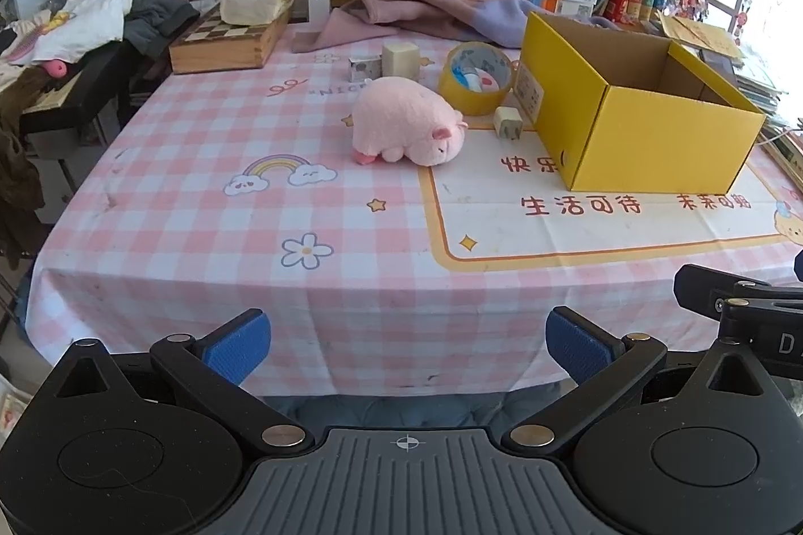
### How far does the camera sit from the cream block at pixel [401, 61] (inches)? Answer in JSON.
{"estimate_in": 20.2}

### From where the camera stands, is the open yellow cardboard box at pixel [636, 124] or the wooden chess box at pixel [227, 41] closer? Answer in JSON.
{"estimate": "open yellow cardboard box"}

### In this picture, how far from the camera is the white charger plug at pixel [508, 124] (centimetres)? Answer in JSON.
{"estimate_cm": 45.2}

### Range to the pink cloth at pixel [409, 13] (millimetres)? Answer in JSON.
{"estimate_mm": 659}

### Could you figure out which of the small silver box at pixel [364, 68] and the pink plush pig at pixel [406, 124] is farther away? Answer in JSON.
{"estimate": "small silver box"}

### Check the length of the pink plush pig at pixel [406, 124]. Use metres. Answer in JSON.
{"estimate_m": 0.104}

